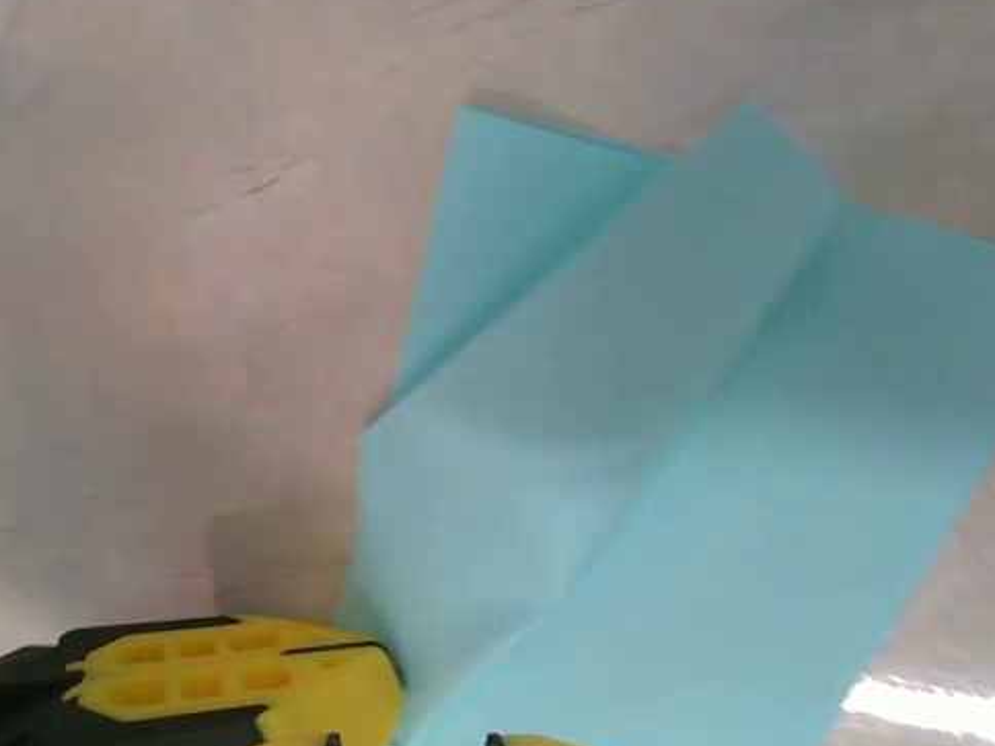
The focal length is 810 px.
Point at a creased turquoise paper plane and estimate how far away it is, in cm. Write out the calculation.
Position in the image: (710, 395)
Edges: (376, 423), (916, 583)
Span in pixels = √((916 − 376)² + (583 − 423)²) = 563 px
Real span ≈ 9.7 cm
Distance = focal length × real span / span in pixels = 810 × 9.7 / 563 = 14.0 cm
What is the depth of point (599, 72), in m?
0.124
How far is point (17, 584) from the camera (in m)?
0.256
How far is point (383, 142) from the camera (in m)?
0.147
